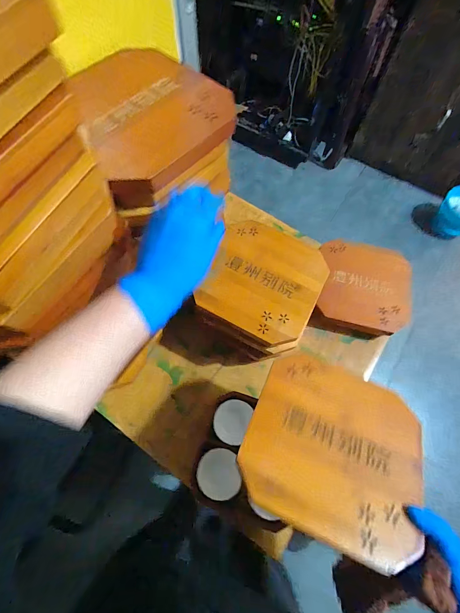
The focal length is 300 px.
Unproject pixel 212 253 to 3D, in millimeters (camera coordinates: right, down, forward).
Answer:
(-19, -59, 329)

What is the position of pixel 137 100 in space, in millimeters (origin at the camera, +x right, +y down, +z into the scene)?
(-128, -284, 411)

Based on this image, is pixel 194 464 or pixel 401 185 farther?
pixel 401 185

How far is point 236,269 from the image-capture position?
1.909 ft

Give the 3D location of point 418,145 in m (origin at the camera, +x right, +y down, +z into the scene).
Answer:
(1.079, -0.919, 1.705)

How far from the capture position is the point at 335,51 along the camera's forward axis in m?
1.467

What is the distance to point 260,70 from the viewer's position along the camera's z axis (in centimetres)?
168.3

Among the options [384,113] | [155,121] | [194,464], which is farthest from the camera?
[384,113]

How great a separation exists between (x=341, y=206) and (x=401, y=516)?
185.9cm

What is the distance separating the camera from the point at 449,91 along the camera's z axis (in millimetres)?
1467

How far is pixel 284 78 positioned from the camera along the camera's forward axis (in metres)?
1.644

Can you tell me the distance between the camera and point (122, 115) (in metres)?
0.398

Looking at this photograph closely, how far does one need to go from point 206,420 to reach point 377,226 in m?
1.696

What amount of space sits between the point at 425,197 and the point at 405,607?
2.002m

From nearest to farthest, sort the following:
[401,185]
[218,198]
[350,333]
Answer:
[218,198] → [350,333] → [401,185]

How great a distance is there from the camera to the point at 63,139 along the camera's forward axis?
0.802ft

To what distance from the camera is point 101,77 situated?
1.388 ft

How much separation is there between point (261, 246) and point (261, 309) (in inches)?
5.33

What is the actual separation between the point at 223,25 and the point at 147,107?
5.655ft

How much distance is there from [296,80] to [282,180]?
517mm

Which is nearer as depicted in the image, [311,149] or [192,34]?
[192,34]

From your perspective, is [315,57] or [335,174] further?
[335,174]

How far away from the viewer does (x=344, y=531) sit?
333 millimetres
